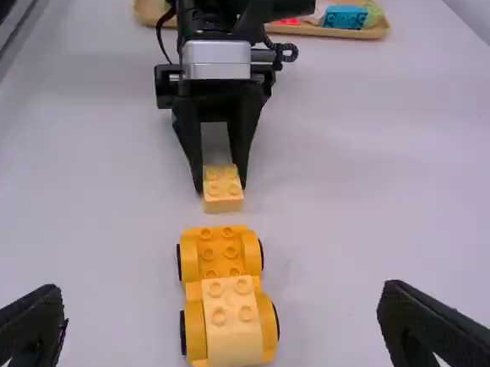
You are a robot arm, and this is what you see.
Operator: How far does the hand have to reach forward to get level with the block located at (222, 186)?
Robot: Approx. 17.8 cm.
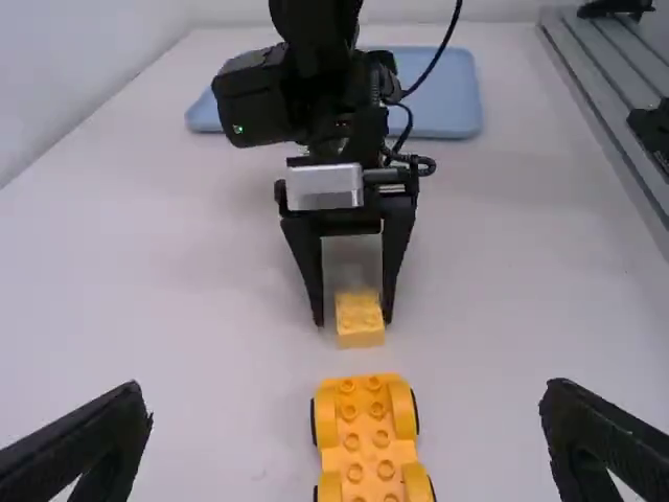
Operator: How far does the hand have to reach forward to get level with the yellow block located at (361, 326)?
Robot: Approx. 16.3 cm.
